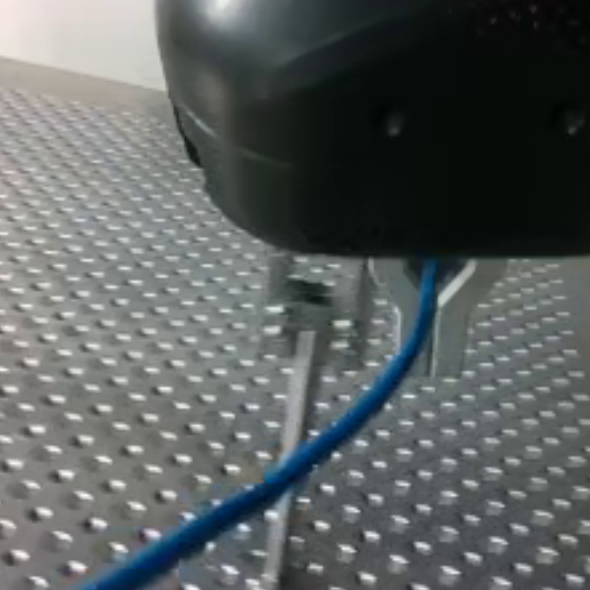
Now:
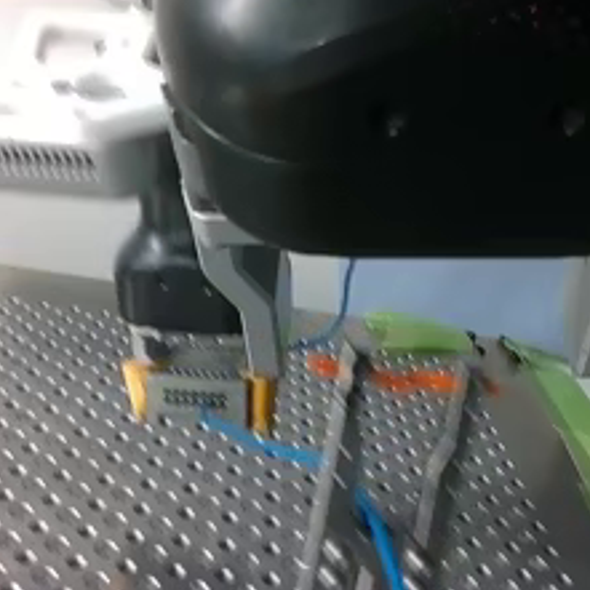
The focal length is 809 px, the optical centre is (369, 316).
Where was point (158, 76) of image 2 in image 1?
out of view
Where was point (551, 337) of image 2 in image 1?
out of view
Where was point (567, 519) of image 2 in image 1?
out of view
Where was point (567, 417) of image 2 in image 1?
out of view
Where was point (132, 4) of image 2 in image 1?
out of view
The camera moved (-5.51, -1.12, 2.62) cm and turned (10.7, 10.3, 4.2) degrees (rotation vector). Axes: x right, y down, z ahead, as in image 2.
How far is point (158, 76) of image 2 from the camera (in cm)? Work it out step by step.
Match in image 1: out of view, so can't triangulate
Depth: about 23.2 cm
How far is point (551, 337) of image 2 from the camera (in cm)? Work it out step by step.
Match in image 1: out of view, so can't triangulate
Depth: about 73.6 cm
